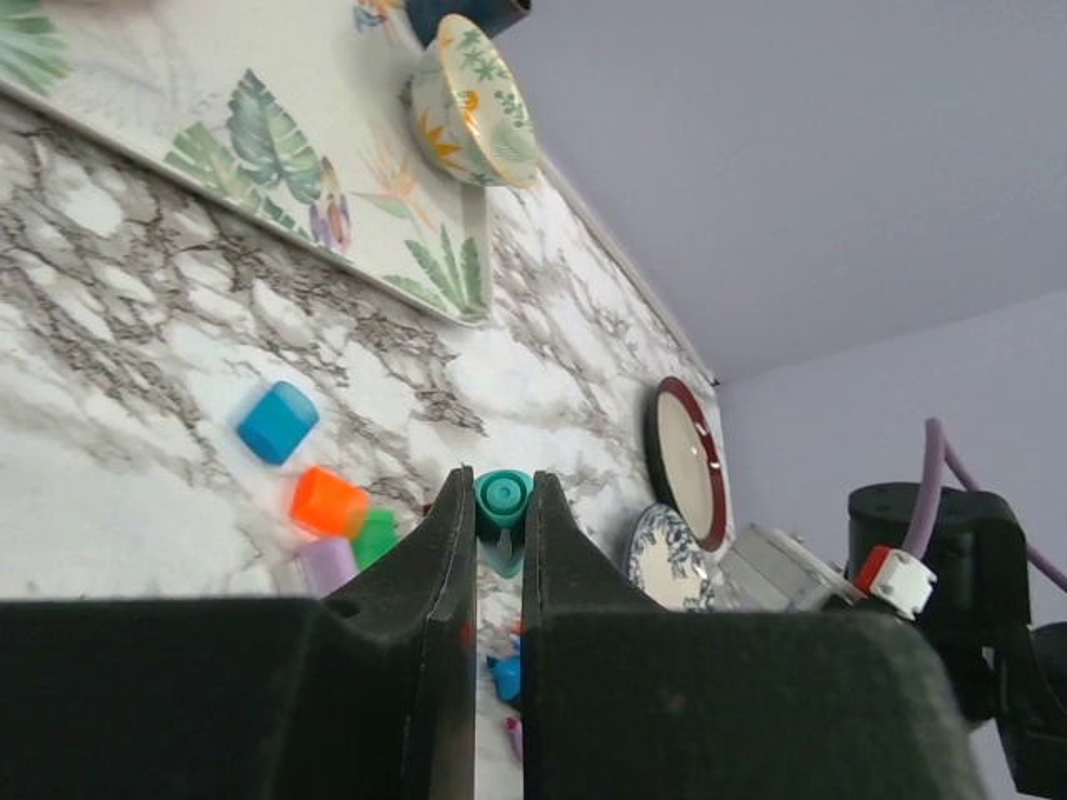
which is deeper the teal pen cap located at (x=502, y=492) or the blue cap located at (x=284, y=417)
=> the blue cap
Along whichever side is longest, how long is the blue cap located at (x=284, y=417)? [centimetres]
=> 3.4 centimetres
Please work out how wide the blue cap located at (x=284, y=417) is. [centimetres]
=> 2.4 centimetres
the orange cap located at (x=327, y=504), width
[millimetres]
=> 32 millimetres
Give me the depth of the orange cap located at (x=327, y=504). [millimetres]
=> 298 millimetres
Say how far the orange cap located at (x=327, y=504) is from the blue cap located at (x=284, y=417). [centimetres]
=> 4.4 centimetres
